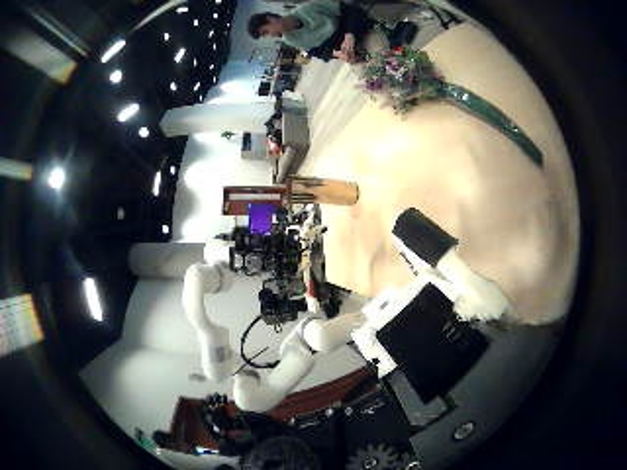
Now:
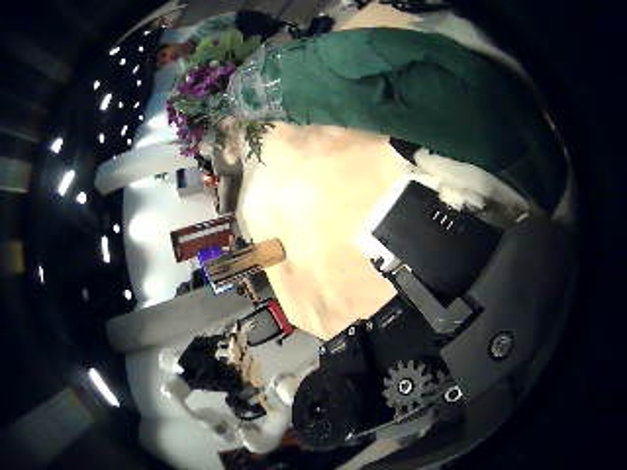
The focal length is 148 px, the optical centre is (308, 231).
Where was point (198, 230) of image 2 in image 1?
[251, 192]
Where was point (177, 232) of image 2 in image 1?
[230, 188]
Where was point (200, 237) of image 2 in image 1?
[250, 200]
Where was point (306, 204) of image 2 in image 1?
[399, 147]
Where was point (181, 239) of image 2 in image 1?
[231, 197]
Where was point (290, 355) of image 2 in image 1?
hidden
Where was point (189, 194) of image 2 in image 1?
[250, 159]
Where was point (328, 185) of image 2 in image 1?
[422, 132]
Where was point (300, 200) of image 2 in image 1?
[393, 145]
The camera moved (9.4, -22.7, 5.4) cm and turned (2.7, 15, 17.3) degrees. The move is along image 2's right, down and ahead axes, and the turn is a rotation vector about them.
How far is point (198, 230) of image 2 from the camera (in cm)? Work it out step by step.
Match in image 1: (251, 192)
Lens distortion: too large to triangulate
Depth by eye ≈ 368.2 cm
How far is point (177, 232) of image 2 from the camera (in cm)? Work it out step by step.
Match in image 1: (230, 188)
Lens distortion: too large to triangulate
Depth by eye ≈ 325.1 cm
